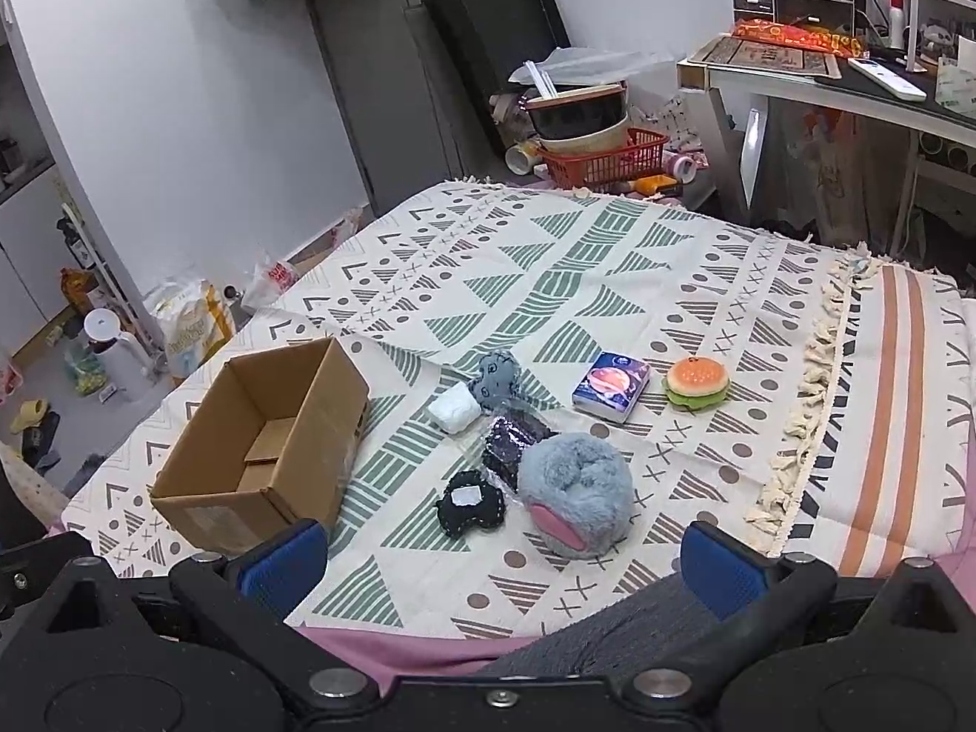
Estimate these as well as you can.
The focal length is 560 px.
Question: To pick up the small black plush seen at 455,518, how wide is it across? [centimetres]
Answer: Around 5.3 centimetres across.

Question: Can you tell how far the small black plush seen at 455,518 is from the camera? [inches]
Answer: Looks like 17.0 inches.

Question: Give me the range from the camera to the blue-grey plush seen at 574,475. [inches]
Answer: Maybe 15.5 inches.

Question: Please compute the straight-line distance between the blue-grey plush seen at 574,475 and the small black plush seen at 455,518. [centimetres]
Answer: Around 10.5 centimetres.

